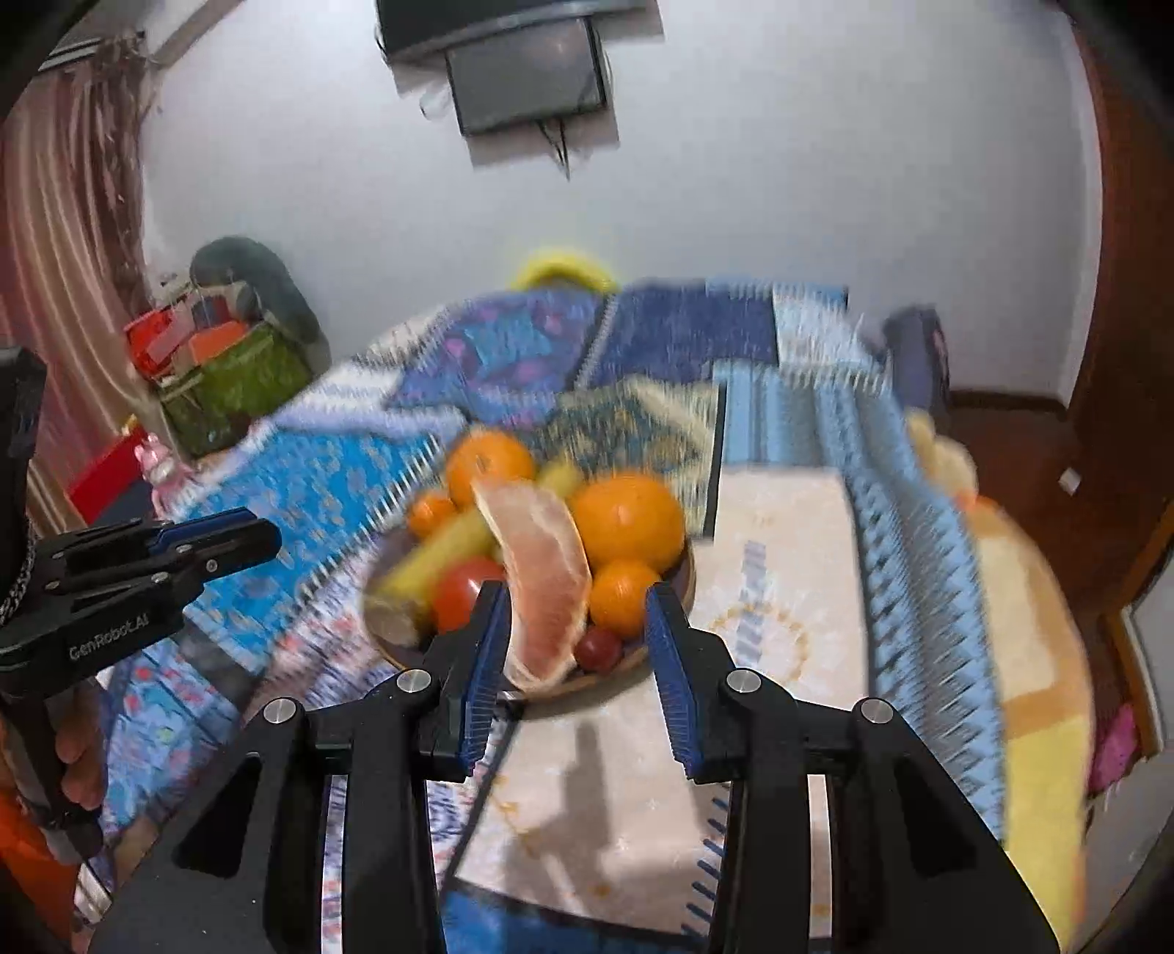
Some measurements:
the grape how wide
In mm, please.
=> 19 mm, roughly.
Could you tell me how far apart the grape near [599, 648] and the bed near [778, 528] really are (mm)?
=> About 141 mm apart.
Who's farther from the camera here, the grape or the bed?
=> That would be the bed.
